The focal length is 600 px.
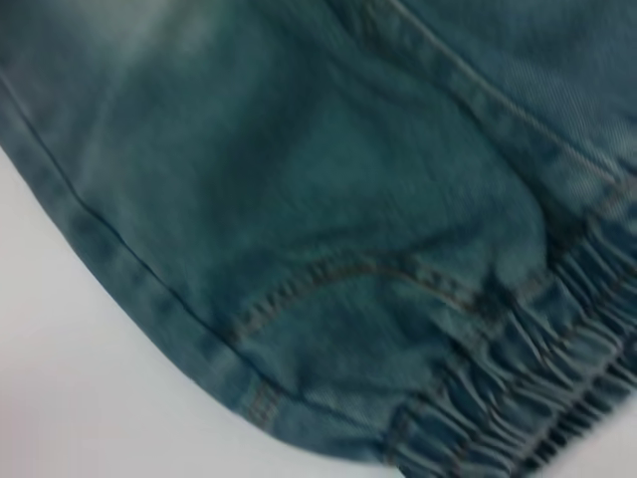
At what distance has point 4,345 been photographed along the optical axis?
11.23 inches

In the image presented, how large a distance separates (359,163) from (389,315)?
66 millimetres

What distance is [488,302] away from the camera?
0.24 meters

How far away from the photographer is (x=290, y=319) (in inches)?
10.19

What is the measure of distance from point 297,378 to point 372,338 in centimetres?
3.6

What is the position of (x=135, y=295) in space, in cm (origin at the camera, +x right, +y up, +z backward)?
(-8.6, -2.5, -27.4)

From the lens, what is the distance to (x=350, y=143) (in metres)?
0.26

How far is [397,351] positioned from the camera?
0.806 feet

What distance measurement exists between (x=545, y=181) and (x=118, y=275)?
0.19m

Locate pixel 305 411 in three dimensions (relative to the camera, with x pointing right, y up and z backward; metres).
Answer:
(-0.008, -0.070, -0.247)

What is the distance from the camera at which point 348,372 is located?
0.25 metres

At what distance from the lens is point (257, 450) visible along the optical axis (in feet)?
0.82

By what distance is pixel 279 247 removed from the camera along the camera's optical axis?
266 mm

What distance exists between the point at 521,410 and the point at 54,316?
0.21 m

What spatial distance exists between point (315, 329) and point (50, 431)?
128 mm

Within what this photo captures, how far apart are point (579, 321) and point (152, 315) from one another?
17.8 centimetres

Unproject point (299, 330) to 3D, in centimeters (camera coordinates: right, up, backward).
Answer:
(-1.1, -3.8, -25.6)

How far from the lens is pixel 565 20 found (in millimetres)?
247
